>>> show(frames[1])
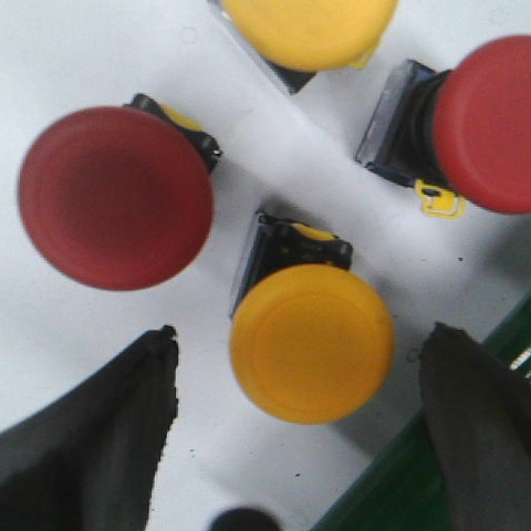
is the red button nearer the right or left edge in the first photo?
Left.

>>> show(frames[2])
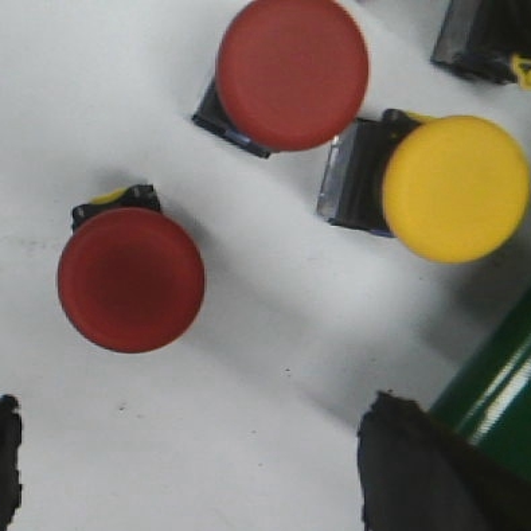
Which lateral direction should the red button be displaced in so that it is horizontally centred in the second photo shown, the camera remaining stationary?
Right.

